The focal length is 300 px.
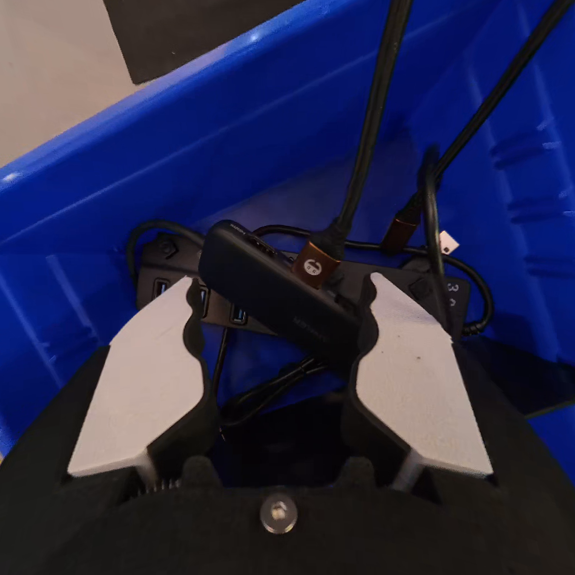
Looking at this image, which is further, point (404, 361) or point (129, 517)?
point (404, 361)

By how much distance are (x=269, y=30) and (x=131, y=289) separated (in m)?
0.15

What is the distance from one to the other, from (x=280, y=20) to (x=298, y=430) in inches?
6.76

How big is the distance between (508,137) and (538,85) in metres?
0.02

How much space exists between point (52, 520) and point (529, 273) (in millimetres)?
170

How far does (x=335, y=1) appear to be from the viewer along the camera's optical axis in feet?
0.26

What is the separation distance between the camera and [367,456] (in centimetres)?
6.9

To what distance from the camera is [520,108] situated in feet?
0.36

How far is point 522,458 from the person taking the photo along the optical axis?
60 mm

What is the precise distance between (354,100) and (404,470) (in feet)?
0.41

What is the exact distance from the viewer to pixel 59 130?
183 mm

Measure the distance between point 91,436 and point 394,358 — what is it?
0.245 feet

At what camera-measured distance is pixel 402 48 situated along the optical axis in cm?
10.3

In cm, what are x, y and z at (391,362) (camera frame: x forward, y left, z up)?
(8.2, -2.8, -2.0)

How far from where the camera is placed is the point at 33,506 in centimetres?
5.0

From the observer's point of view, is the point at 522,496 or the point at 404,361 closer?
the point at 522,496

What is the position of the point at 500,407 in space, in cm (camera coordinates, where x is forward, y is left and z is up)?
(7.0, -4.9, -2.8)

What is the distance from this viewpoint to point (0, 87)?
18.2cm

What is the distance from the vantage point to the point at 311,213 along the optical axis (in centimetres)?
18.1

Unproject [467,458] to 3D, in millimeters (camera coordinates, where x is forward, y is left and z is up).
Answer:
(59, -36, -34)
